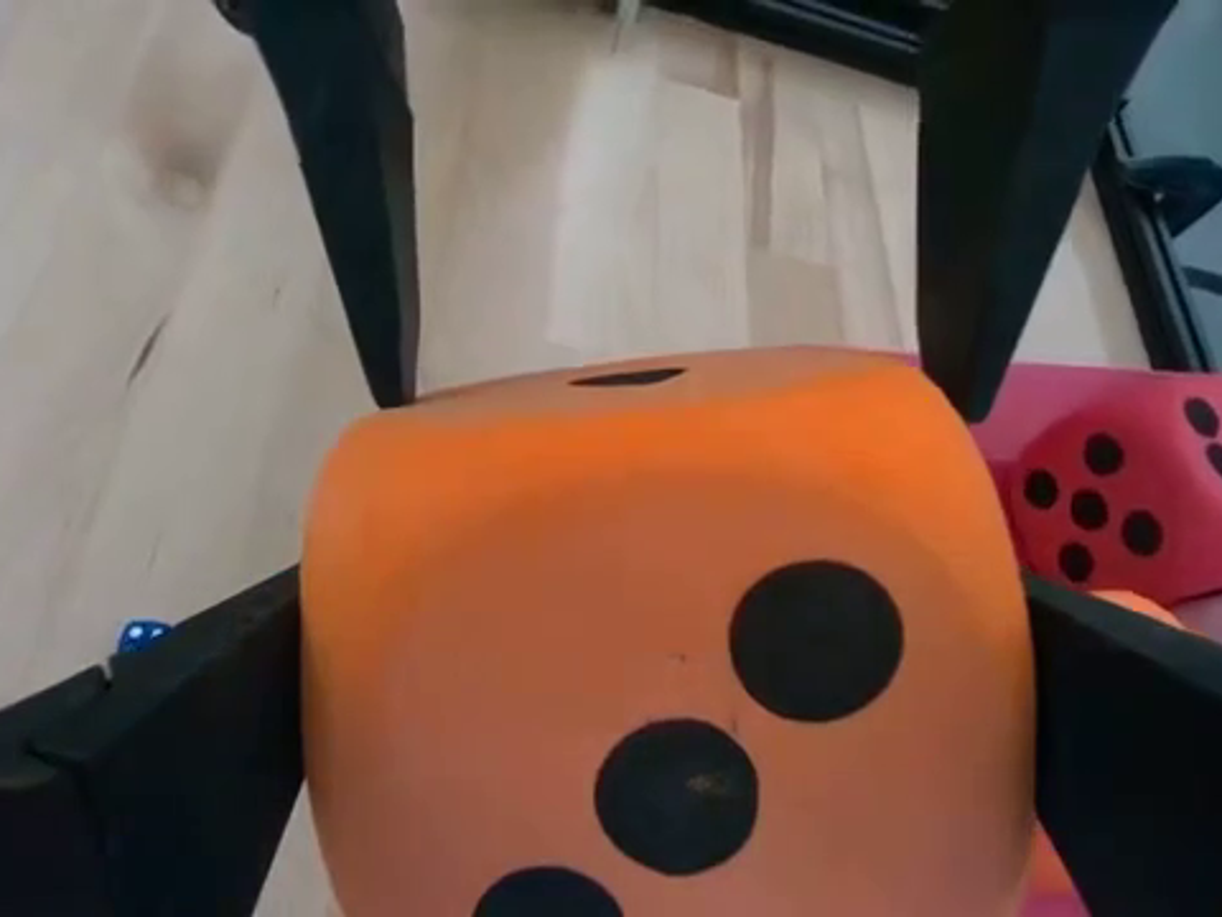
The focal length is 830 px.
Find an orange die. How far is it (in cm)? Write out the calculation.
Position in the image: (670, 709)
Endpoints: (306, 632), (1027, 632)
Size in the image = 1027 − 306 = 721 px
Actual size ≈ 7.5 cm
Distance from the camera = focal length × actual size / size in the image = 830 × 7.5 / 721 = 8.6 cm
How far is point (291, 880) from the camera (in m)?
0.236
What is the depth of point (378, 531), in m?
0.083
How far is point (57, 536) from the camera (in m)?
0.260
